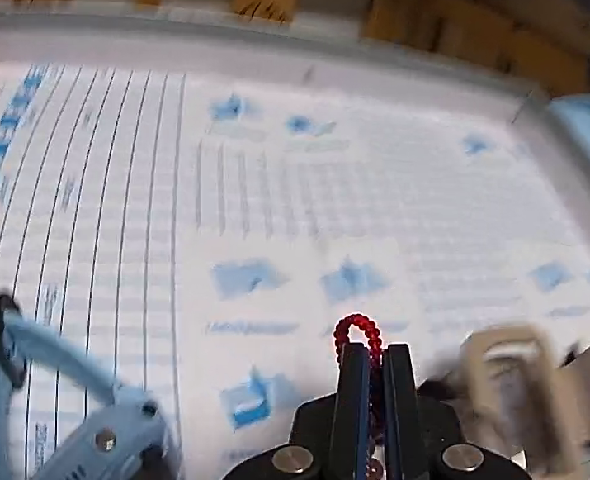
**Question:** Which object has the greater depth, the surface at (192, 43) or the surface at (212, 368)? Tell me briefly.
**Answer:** Farther: the surface at (192, 43)

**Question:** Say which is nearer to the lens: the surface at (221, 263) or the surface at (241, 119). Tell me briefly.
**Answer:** It looks like the surface at (221, 263) is nearer.

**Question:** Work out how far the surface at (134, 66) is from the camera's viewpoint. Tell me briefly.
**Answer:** About 10.0 inches from the camera.

